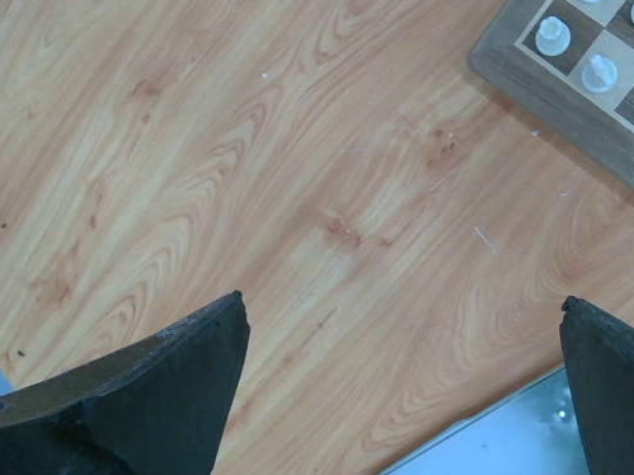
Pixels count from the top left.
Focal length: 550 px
In three-dimensional space, how far apart are the spot at pixel (x=225, y=226) and the spot at pixel (x=436, y=286)? Tell me briefly.
Close to 15.9 cm.
please estimate depth for the spot at pixel (x=593, y=266)
Tell me briefly.
That's 30.2 cm.
Between the spot at pixel (x=97, y=227) and the spot at pixel (x=145, y=474), which is nearer the lens? Tell me briefly.
The spot at pixel (x=145, y=474), by the look of it.
